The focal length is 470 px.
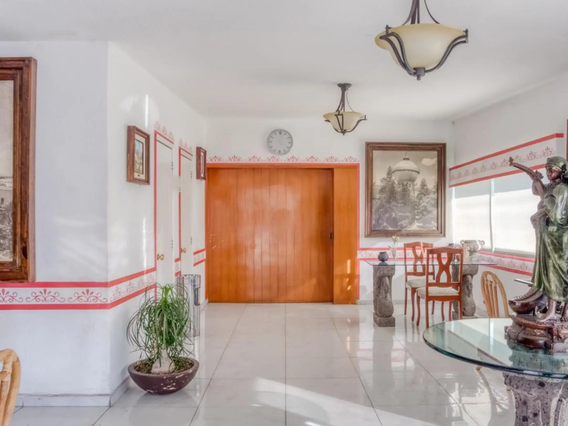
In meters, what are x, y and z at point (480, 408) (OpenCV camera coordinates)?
(1.32, 1.31, 3.16)

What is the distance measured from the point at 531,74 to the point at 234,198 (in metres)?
4.01

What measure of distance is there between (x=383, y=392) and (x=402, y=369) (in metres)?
0.61

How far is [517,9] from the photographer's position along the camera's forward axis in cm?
291

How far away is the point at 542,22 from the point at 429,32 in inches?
51.9

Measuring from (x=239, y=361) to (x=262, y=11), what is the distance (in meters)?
2.85

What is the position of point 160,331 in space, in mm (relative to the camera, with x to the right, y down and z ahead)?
(-885, 848, 3377)

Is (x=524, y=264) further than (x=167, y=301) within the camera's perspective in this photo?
Yes

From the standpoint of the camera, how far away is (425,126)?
6745 millimetres

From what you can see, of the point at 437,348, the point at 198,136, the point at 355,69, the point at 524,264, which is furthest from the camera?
the point at 198,136

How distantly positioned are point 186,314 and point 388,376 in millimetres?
1684

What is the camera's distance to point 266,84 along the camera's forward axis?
462cm

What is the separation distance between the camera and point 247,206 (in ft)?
22.4

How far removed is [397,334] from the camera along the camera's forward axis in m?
5.15

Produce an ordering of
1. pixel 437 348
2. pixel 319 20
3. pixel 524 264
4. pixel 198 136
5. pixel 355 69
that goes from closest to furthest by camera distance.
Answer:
1. pixel 437 348
2. pixel 319 20
3. pixel 355 69
4. pixel 524 264
5. pixel 198 136

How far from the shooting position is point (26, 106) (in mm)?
3284

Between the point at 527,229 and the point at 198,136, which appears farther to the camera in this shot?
the point at 198,136

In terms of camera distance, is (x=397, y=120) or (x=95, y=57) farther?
(x=397, y=120)

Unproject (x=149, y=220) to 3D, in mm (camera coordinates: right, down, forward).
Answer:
(-1180, 66, 4146)

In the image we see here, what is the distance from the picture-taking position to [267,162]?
21.8 ft

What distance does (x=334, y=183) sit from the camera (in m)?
6.67

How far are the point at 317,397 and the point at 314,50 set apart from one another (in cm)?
254

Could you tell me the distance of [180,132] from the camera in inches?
205
